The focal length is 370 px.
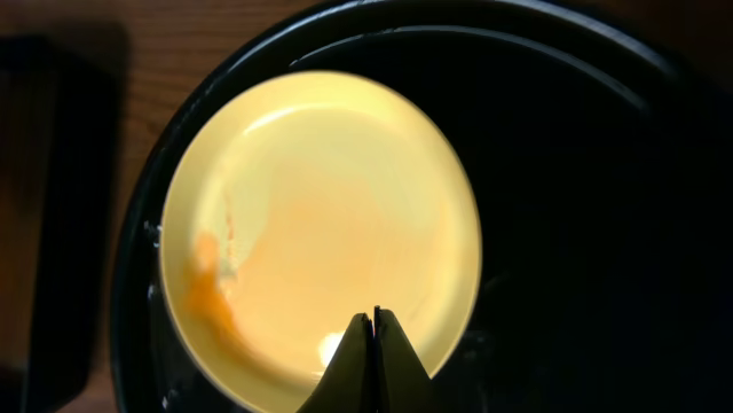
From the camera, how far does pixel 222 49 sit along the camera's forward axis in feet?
0.815

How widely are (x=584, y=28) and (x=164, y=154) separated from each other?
24.1 centimetres

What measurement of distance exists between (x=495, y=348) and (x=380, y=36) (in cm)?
17.7

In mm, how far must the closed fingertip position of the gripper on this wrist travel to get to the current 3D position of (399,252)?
107

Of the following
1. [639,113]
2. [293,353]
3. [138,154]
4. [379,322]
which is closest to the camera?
[379,322]

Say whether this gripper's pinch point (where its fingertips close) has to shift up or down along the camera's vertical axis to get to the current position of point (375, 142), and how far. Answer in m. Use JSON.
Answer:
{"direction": "up", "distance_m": 0.069}

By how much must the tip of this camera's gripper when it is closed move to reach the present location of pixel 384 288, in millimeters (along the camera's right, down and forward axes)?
(12, 10, 106)

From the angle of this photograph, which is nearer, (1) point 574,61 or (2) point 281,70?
(1) point 574,61

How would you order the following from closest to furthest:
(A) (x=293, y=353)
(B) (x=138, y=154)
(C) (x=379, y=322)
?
(C) (x=379, y=322) < (A) (x=293, y=353) < (B) (x=138, y=154)

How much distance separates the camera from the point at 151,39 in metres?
0.267

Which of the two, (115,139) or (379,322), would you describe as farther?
(115,139)

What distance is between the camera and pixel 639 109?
169 millimetres

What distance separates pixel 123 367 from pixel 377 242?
0.613 feet

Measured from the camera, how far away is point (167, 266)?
229 mm

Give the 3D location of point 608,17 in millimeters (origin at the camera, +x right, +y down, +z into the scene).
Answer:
(110, -84, 165)

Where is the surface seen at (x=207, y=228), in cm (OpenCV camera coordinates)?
(-9.8, 1.5, 23.4)

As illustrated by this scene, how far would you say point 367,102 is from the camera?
201 millimetres

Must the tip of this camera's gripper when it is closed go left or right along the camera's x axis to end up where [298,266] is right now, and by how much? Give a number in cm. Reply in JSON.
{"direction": "left", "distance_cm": 3.7}

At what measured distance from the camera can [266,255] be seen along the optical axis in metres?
0.223

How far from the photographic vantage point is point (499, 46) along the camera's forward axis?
0.190 meters

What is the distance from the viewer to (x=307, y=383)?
0.210m

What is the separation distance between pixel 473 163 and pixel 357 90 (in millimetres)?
73

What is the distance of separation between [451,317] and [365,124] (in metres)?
0.110

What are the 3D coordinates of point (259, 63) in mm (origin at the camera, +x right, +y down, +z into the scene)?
(-61, -83, 218)

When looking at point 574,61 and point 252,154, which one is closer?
point 574,61

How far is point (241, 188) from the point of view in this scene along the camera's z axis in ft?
0.747

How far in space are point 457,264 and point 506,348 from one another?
48 mm
